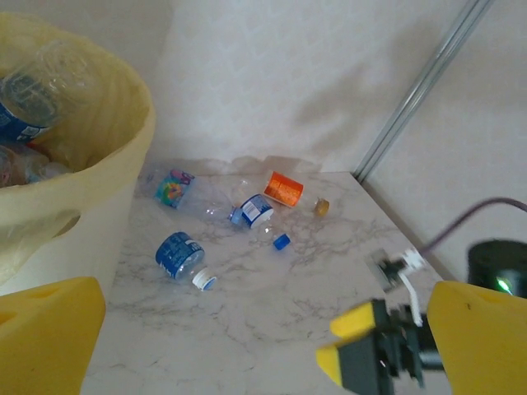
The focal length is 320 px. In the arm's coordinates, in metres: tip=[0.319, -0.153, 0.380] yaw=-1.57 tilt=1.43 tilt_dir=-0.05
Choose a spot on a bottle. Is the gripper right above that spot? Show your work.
Bottle: at (52, 84)
Where the gripper would land: below the image
Offset right in the image: about -0.205 m
Offset up in the image: about 0.279 m
Image right, in the arm's axes = (cos(yaw), sin(yaw)) = (cos(-1.57), sin(-1.57)) = (0.001, -1.000)
Image up, in the arm's axes = (-sin(yaw), cos(yaw)) = (1.000, 0.001)
Move = offset right * image right + offset up * image up = -0.205 * (0.001, -1.000) + 0.279 * (1.000, 0.001) = (0.279, 0.205) m
Target = tip + move = (0.319, -0.153) + (0.279, 0.205) = (0.598, 0.052) m
Length of the move = sqrt(0.279^2 + 0.205^2) = 0.346 m
Lined up (within 0.02 m)? 0.346 >= 0.02, so no
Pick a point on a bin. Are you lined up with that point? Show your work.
Bin: at (62, 224)
Where the gripper would land: below the image
Offset right in the image: about -0.104 m
Offset up in the image: about 0.093 m
Image right, in the arm's axes = (cos(yaw), sin(yaw)) = (cos(-1.57), sin(-1.57)) = (0.001, -1.000)
Image up, in the arm's axes = (-sin(yaw), cos(yaw)) = (1.000, 0.001)
Move = offset right * image right + offset up * image up = -0.104 * (0.001, -1.000) + 0.093 * (1.000, 0.001) = (0.093, 0.104) m
Target = tip + move = (0.319, -0.153) + (0.093, 0.104) = (0.412, -0.049) m
Length of the move = sqrt(0.093^2 + 0.104^2) = 0.140 m
Lined up (within 0.02 m)? 0.140 >= 0.02, so no
